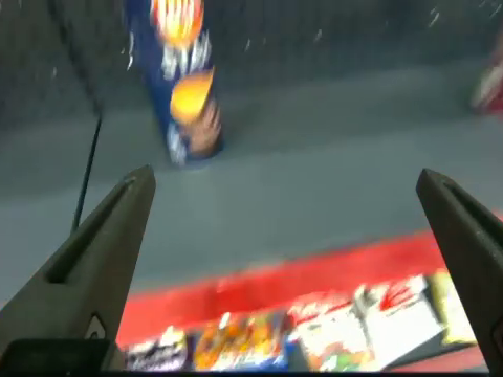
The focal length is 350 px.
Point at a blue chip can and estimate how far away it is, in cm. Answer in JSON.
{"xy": [171, 45], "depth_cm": 28.6}
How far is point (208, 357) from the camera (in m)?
0.593
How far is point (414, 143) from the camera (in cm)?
38.4
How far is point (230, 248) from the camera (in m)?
0.295
